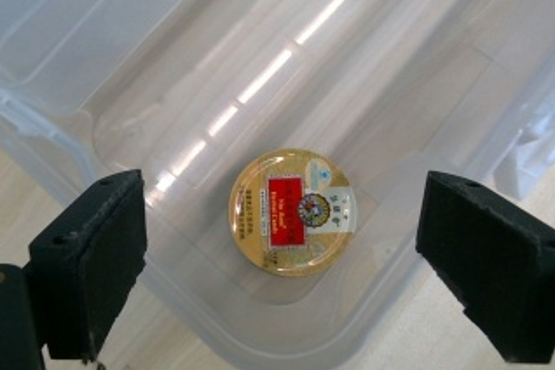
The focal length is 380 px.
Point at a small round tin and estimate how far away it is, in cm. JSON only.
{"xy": [294, 212], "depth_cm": 20.5}
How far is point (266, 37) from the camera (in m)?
0.255
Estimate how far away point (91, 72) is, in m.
0.257
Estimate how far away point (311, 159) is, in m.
0.210
